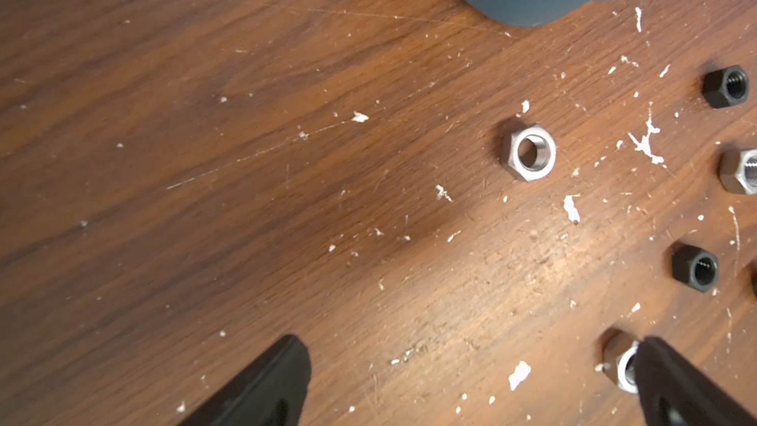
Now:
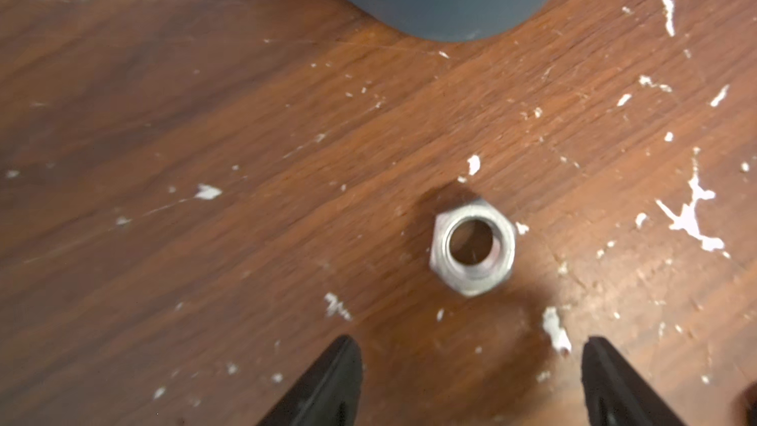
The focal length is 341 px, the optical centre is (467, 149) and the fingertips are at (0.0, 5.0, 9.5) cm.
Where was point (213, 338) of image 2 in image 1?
[366, 213]
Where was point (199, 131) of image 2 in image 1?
[352, 76]
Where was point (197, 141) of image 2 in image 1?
[351, 83]
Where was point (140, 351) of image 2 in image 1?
[318, 222]
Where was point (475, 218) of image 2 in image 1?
[532, 137]
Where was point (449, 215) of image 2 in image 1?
[516, 134]
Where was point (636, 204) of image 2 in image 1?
[617, 134]
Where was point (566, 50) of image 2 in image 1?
[579, 37]
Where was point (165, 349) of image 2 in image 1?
[335, 220]
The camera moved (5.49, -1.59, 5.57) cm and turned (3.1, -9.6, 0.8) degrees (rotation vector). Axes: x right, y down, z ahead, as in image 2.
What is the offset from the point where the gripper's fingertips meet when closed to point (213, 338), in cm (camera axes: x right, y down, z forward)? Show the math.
In image 1: (366, 213)
Lens distortion: small
With the camera's turn undone = (366, 213) rotated by (-3.1, 9.6, -0.8) degrees = (426, 231)
Parallax in x = 426 − 213 = 213 px
Pixels from centre = 426 − 467 = -41 px
Depth = (focal length × move right − pixels from centre × move ahead) ÷ parallax = (341 × 5.49 − (-41) × 5.57) ÷ 213 = (1872.09 − (-228.37)) ÷ 213 = 2100.46 ÷ 213 = 9.9 cm
Right of the camera ≈ -7.4 cm
Down from the camera ≈ 5.1 cm
From the fingertips = (right, down, depth) − fingertips = (-7.4, 5.1, 9.9) − (0.0, 5.0, 9.5) = (-7.4, 0.1, 0.4) cm
Would the fingertips close on that exact spot? no
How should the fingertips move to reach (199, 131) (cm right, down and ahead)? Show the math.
In image 1: (352, 76)
Lens distortion: small
With the camera's turn undone = (352, 76) rotated by (-3.1, 9.6, -0.8) degrees = (413, 99)
Parallax in x = 413 − 199 = 214 px
Pixels from centre = 413 − 467 = -54 px
Depth = (focal length × move right − pixels from centre × move ahead) ÷ parallax = (341 × 5.49 − (-54) × 5.57) ÷ 214 = (1872.09 − (-300.78)) ÷ 214 = 2172.87 ÷ 214 = 10.2 cm
Right of the camera = (x − centre x) × depth ÷ focal length = (199 − 467) × 10.2 ÷ 341 = -8.0 cm
Down from the camera = (y − centre y) × depth ÷ focal length = (131 − 149) × 10.2 ÷ 341 = -0.5 cm
From the fingertips = (right, down, depth) − fingertips = (-8.0, -0.5, 10.2) − (0.0, 5.0, 9.5) = (-8.0, -5.5, 0.7) cm
Would the fingertips close on that exact spot? no
